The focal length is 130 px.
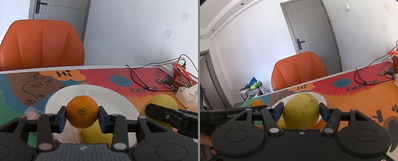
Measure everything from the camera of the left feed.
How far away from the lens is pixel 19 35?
0.539m

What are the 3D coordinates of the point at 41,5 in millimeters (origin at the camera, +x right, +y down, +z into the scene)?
(-745, -1024, 1366)

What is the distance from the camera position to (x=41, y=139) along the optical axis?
0.203 feet

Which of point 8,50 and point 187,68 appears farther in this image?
point 187,68

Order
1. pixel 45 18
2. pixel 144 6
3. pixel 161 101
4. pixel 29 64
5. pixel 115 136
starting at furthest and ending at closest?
pixel 45 18
pixel 144 6
pixel 29 64
pixel 161 101
pixel 115 136

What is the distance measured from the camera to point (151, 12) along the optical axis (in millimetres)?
911

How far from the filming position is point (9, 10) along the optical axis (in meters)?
1.158

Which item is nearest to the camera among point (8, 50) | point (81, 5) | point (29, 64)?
point (8, 50)

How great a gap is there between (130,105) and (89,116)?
0.659 ft

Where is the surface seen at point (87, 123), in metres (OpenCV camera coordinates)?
(-0.011, 0.044, 0.125)

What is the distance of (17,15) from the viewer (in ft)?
4.146

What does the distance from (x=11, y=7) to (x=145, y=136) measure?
73.08 inches

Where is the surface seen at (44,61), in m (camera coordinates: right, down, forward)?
(-0.314, -0.109, 0.679)

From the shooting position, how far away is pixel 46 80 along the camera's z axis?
1.259 ft

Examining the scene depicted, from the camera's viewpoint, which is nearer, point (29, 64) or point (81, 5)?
point (29, 64)

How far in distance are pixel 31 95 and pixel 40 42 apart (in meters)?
0.444

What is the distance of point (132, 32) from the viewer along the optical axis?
1.131 m

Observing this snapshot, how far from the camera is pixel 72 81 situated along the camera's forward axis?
1.364ft

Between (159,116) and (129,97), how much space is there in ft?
0.889

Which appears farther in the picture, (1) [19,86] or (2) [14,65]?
(2) [14,65]

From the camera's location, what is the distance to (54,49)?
0.679 metres

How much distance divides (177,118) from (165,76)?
682mm

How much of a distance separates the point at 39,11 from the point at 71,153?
72.15 inches
